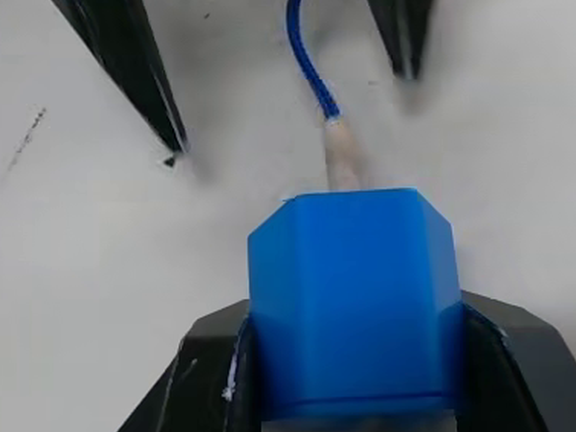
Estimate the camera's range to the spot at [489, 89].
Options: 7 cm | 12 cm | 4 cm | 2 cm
12 cm
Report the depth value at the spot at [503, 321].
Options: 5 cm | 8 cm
8 cm
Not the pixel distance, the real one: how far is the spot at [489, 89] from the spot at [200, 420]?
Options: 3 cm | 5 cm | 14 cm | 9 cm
9 cm
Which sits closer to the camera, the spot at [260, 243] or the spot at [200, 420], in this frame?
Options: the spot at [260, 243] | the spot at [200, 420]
the spot at [200, 420]
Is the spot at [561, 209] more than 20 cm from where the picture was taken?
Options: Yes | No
No
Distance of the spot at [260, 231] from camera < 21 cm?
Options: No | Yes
Yes
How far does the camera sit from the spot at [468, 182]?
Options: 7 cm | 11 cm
11 cm
